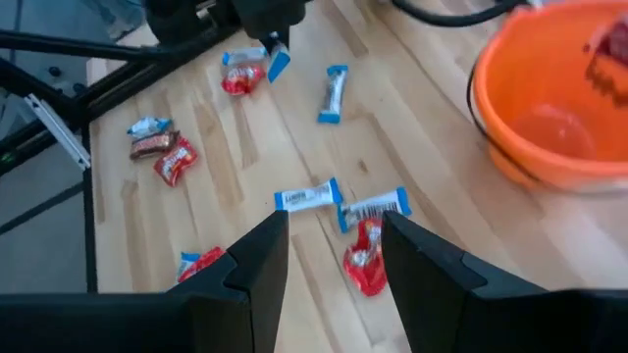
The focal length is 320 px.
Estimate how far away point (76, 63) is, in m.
2.262
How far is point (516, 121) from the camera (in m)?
0.375
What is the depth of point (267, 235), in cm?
8.4
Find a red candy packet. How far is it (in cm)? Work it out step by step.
Position in the image: (363, 263)
Edges: (360, 221), (367, 296)
Span in the image = √((367 - 360)² + (296 - 221)²) = 75 px
True span ≈ 8.4 cm
Depth = focal length · true span / span in the image = 320 · 8.4 / 75 = 35.8 cm
